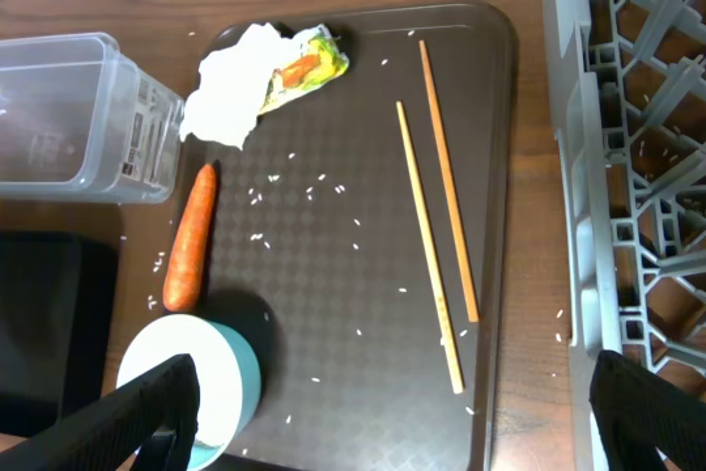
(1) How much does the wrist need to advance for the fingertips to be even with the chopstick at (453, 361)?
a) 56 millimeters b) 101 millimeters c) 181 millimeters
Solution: c
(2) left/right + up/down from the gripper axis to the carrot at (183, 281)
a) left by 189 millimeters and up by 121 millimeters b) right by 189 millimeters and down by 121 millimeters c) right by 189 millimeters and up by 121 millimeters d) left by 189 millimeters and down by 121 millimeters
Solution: d
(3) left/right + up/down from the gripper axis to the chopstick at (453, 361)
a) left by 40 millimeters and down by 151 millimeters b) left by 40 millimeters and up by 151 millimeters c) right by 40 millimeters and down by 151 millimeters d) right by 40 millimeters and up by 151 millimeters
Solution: c
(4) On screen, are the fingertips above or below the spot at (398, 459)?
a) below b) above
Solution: b
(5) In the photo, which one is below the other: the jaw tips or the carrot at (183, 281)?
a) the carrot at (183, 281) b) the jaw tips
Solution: b
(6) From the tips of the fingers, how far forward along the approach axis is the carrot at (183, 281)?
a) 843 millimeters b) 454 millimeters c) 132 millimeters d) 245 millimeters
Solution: d
